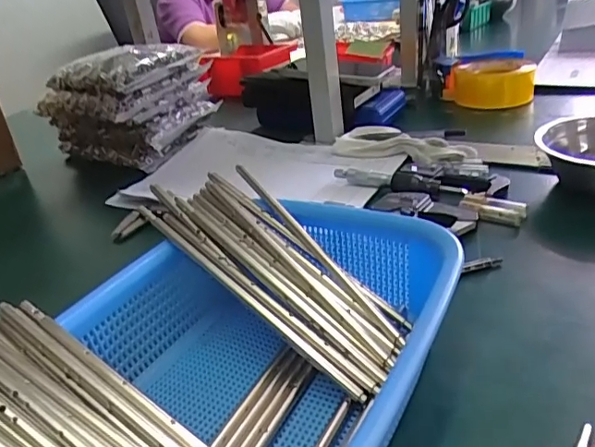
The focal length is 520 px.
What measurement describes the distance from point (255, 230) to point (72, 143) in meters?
0.478

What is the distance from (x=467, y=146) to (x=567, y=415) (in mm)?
352

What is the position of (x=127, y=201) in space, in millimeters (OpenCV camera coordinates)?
(-197, -25, 605)

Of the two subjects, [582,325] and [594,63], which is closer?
[582,325]

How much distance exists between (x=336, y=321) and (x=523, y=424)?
12.2 cm

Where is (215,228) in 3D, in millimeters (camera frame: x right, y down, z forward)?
(-60, 4, 384)

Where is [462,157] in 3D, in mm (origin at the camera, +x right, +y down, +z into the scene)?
(182, -73, 575)

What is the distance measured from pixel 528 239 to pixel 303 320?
0.774 ft

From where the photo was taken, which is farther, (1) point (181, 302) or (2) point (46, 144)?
(2) point (46, 144)

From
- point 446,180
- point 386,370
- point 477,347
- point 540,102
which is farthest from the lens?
point 540,102

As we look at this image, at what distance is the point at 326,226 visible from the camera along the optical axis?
1.285 feet

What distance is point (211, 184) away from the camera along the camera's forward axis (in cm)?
41.5

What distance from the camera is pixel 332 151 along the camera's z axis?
656 mm

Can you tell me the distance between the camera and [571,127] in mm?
528

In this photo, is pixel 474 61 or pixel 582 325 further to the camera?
pixel 474 61

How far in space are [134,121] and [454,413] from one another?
522 mm

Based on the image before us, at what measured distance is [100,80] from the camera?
641 mm

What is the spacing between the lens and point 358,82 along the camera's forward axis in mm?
652

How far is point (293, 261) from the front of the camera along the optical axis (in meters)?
0.370

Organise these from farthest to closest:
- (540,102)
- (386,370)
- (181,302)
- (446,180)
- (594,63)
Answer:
(594,63) → (540,102) → (446,180) → (181,302) → (386,370)

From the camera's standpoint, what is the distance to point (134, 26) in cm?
73.5

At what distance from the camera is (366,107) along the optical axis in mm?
693

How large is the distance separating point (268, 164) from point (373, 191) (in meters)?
0.162
